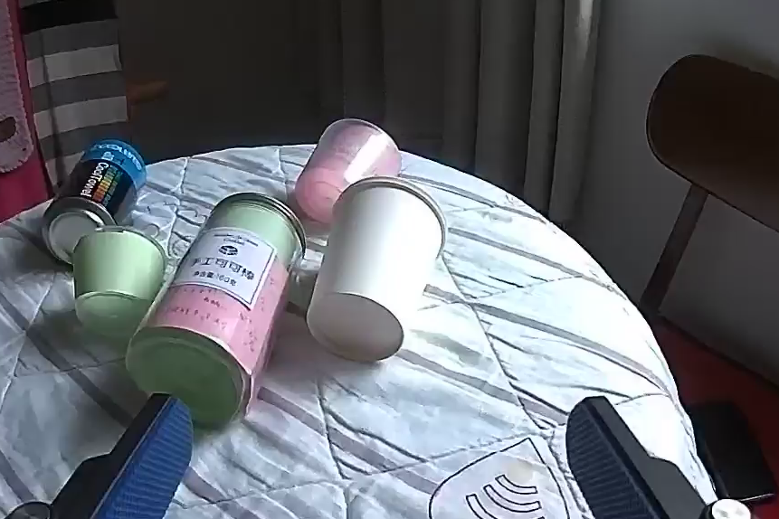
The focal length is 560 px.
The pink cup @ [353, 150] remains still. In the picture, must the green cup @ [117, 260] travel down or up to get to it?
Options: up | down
up
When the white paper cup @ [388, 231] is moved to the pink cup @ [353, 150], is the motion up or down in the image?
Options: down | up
up
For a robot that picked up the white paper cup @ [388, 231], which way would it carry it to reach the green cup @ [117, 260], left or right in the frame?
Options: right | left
left
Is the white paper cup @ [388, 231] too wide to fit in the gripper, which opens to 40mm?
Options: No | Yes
Yes
